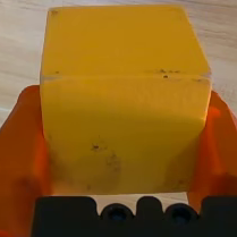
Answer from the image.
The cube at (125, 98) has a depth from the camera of 0.114 metres.
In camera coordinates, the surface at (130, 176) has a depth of 0.133 metres.
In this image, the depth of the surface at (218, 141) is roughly 0.117 metres.
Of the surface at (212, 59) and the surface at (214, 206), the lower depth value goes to the surface at (214, 206).
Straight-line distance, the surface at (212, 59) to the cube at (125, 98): 0.171 metres.
